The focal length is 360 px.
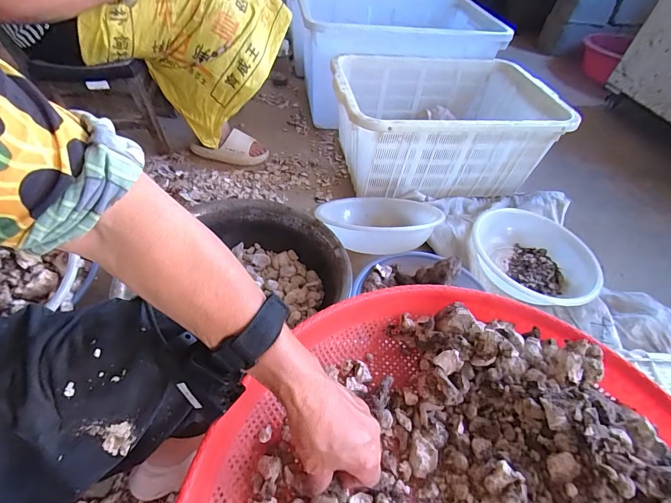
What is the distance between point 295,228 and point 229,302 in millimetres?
623

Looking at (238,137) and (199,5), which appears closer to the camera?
(199,5)

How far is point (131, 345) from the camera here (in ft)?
0.977

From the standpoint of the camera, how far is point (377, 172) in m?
0.996

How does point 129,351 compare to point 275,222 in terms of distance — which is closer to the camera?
point 129,351

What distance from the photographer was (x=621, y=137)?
1.532m

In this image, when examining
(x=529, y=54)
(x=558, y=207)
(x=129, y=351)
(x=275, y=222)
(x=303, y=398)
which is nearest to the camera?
(x=303, y=398)

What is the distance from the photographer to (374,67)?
1.150 m

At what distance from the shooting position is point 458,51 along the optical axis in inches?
45.54

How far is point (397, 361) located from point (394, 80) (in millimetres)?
1023

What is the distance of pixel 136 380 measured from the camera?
0.293m

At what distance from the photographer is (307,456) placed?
0.285 metres

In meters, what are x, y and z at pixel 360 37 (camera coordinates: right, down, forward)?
(0.076, -0.645, 1.084)

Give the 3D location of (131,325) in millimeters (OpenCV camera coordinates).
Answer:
(-173, 63, 305)

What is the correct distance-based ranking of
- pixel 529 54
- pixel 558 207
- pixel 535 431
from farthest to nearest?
pixel 529 54 > pixel 558 207 > pixel 535 431

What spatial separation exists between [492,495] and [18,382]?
0.415 meters

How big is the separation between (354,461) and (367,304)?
0.582 feet

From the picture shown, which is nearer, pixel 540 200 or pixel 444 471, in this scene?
pixel 444 471

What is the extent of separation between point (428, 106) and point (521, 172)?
386 mm

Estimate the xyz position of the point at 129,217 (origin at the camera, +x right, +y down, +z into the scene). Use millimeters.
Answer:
(-125, -21, 219)

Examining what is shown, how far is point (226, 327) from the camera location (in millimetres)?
248

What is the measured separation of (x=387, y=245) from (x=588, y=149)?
1.293 m

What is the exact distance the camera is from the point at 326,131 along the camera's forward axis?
1.357 m
